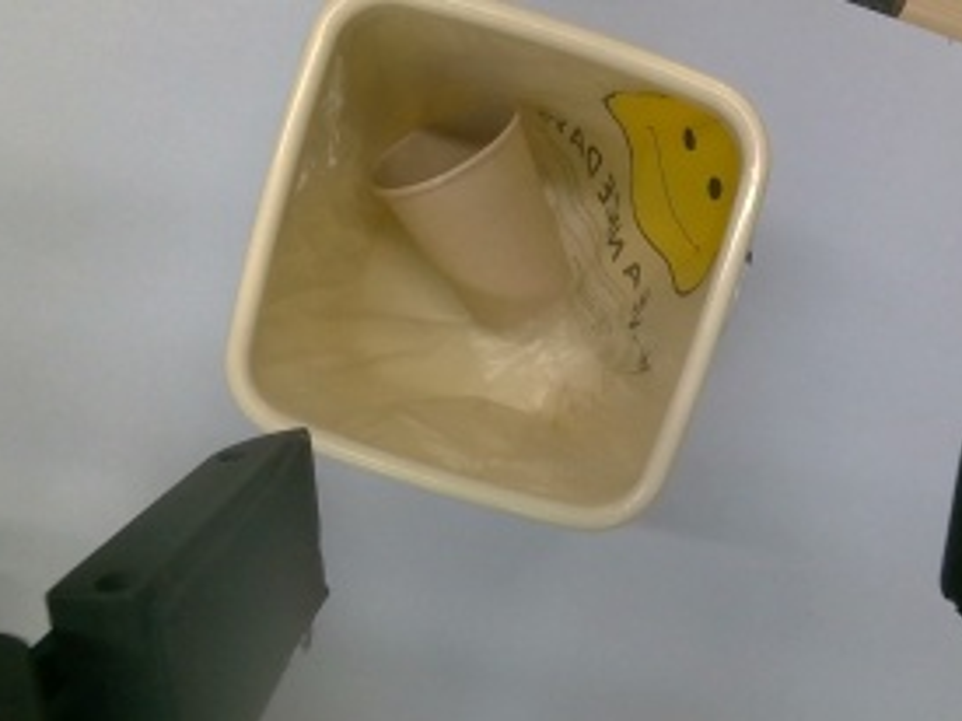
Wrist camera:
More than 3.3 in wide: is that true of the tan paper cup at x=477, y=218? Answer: No
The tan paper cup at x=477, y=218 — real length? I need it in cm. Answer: About 9.9 cm
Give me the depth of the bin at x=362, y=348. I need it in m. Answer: About 0.371 m
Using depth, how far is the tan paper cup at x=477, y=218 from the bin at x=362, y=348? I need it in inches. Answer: About 3.5 in
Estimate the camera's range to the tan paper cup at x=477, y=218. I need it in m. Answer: About 0.334 m
